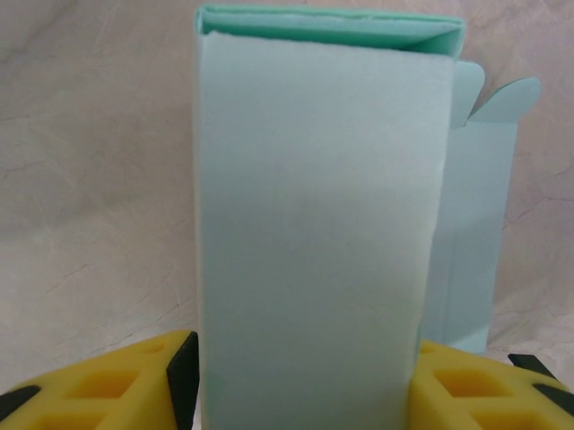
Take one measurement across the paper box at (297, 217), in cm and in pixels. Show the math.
Real size ≈ 4.1 cm
Edges: (195, 217), (436, 219)
Apparent size = √((436 - 195)² + (219 - 217)²) = 241 px
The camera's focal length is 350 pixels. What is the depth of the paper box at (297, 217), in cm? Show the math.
Distance from the camera = focal length × real size / apparent size = 350 × 4.1 / 241 = 6.0 cm
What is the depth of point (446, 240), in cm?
20.8
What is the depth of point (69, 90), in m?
0.123
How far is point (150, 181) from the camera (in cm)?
13.9
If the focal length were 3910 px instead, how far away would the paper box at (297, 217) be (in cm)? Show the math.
Distance from the camera = focal length × real size / apparent size = 3910 × 4.1 / 241 = 66.5 cm
